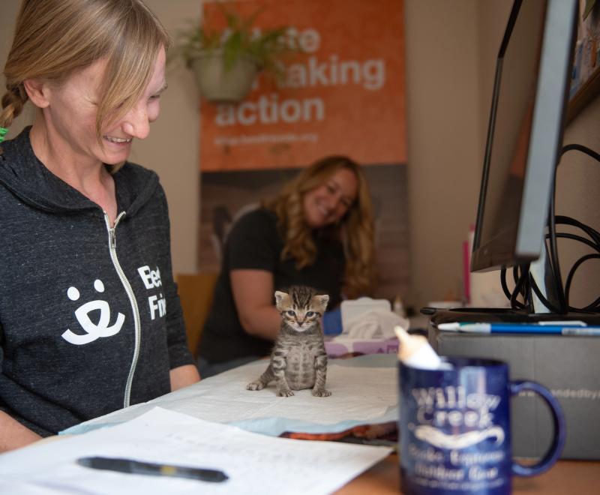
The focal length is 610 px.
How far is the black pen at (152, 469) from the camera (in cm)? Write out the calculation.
Opposite edges: (77, 460), (228, 478)
True span across the line of sight ≈ 12.1 cm
Span in pixels = √((228 − 77)² + (478 − 460)²) = 152 px
Depth = focal length × true span / span in pixels = 610 × 12.1 / 152 = 48.6 cm
